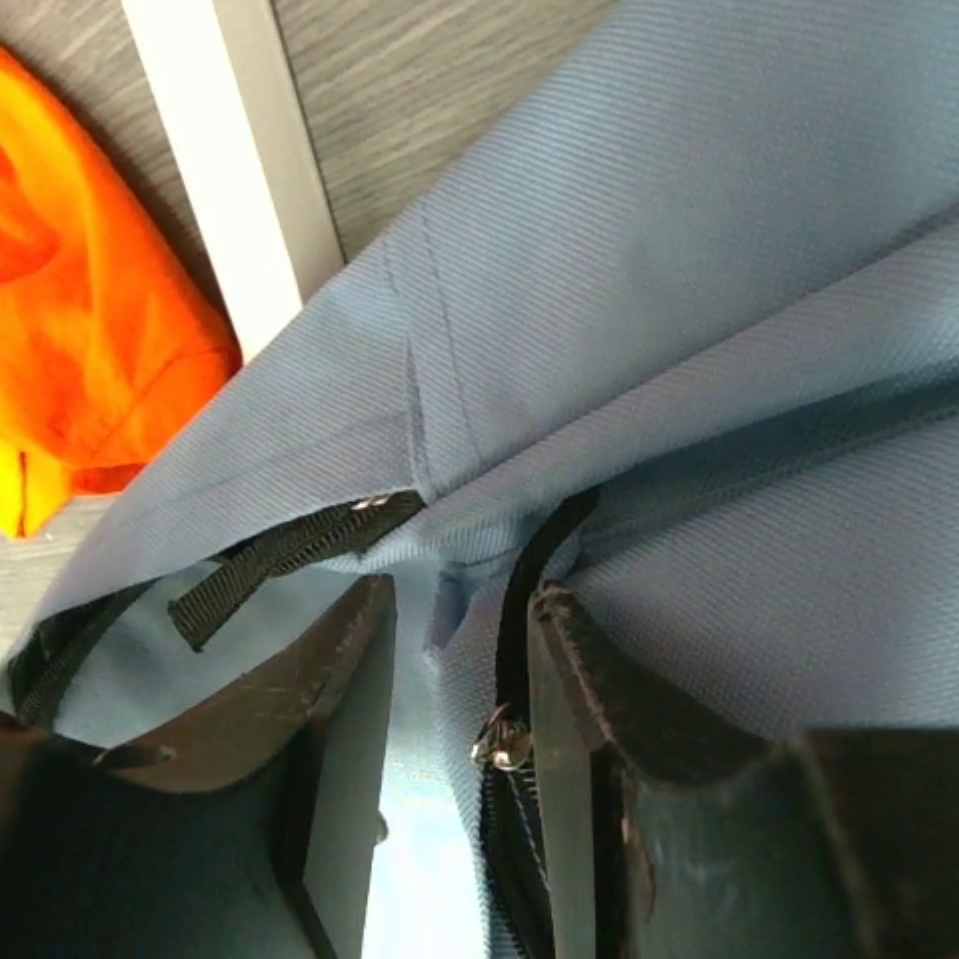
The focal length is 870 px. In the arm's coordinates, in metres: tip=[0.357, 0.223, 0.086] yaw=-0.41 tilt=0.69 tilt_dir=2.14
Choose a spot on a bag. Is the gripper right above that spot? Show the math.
Bag: pixel (856, 288)
Going straight down, the gripper lands at: (501, 555)
Offset right in the image: about 0.050 m
Offset up in the image: about 0.056 m
Image right, in the arm's axes = (cos(yaw), sin(yaw)) = (cos(-0.41), sin(-0.41)) = (0.917, -0.399)
Image up, in the arm's axes = (-sin(yaw), cos(yaw)) = (0.399, 0.917)
Move = offset right * image right + offset up * image up = 0.050 * (0.917, -0.399) + 0.056 * (0.399, 0.917) = (0.068, 0.031) m
New position = tip + move = (0.357, 0.223) + (0.068, 0.031) = (0.425, 0.254) m
Length of the move = sqrt(0.068^2 + 0.031^2) = 0.075 m
Lined up (within 0.02 m)? 0.075 >= 0.02, so no
